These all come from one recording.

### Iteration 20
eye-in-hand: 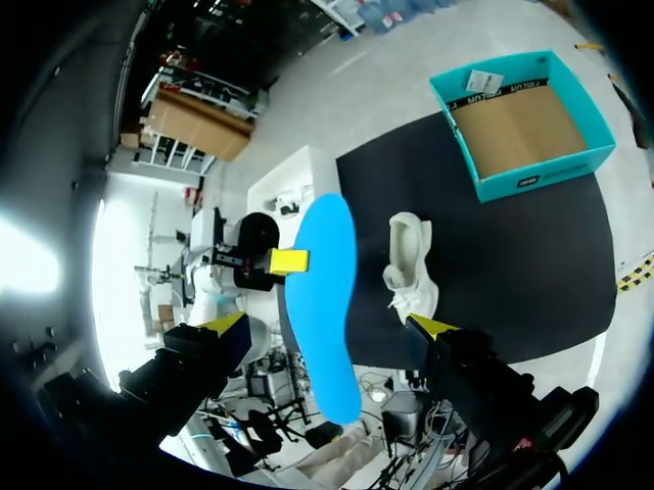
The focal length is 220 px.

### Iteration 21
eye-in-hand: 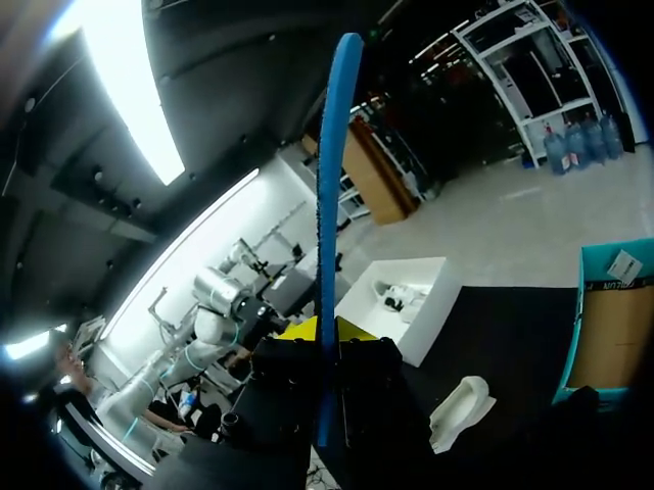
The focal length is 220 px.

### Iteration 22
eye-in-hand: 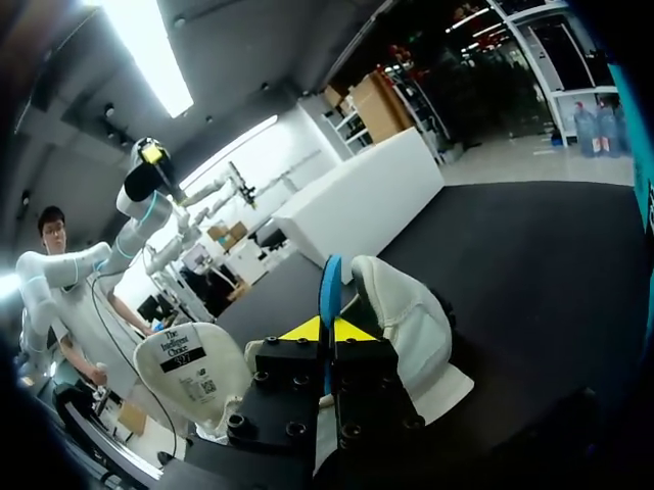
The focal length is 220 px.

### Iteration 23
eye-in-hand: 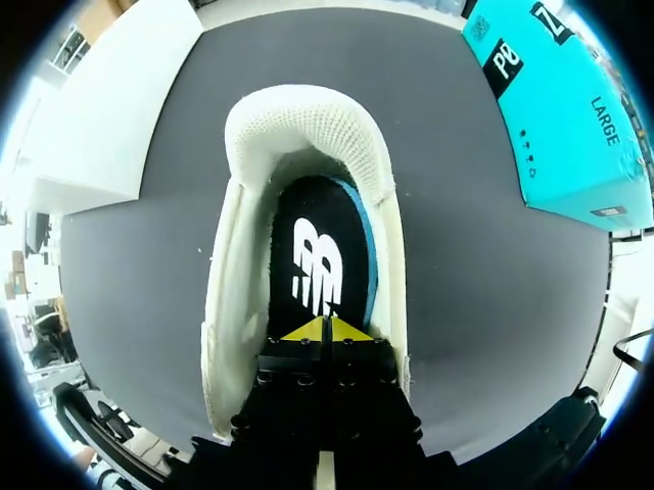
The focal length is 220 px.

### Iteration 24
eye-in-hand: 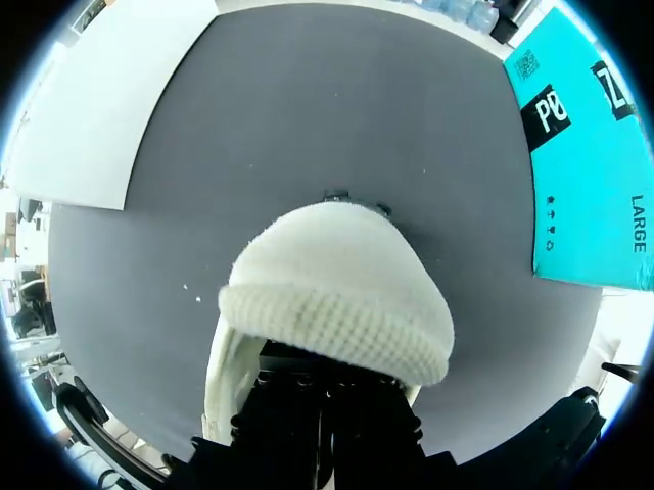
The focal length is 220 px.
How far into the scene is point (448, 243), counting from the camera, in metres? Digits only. 0.14
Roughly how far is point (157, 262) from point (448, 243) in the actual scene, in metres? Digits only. 0.23
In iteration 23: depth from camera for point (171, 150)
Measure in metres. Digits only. 0.17
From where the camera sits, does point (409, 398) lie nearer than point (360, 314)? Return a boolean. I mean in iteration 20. false
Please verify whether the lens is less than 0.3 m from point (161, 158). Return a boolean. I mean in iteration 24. true
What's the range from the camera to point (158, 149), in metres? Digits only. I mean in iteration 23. 0.17
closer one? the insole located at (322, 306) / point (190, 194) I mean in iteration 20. insole located at (322, 306)
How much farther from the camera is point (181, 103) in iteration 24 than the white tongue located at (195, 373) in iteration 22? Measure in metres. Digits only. 0.04
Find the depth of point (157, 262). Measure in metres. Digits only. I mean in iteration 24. 0.14
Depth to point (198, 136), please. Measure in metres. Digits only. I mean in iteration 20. 2.70
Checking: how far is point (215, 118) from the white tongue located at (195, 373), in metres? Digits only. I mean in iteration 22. 5.22
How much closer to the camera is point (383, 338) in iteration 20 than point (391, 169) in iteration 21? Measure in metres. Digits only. 2.67
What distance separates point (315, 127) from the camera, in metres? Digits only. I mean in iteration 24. 0.14
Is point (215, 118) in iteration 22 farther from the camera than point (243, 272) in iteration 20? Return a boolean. true
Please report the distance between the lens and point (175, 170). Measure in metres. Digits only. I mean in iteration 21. 1.80
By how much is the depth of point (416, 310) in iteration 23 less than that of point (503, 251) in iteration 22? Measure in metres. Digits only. 0.03
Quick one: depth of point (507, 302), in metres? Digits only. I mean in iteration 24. 0.14
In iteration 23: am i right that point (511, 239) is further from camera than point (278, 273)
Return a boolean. true
